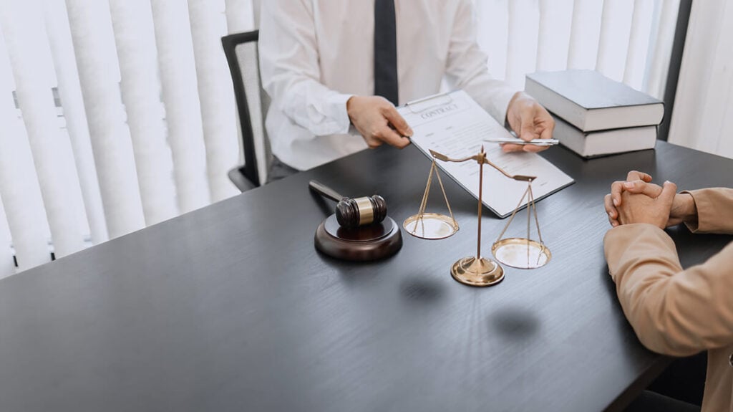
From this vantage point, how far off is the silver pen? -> Approximately 4.6 ft.
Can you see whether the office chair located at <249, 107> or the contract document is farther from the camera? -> The office chair.
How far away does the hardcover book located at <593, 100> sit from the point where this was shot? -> Approximately 5.1 ft.
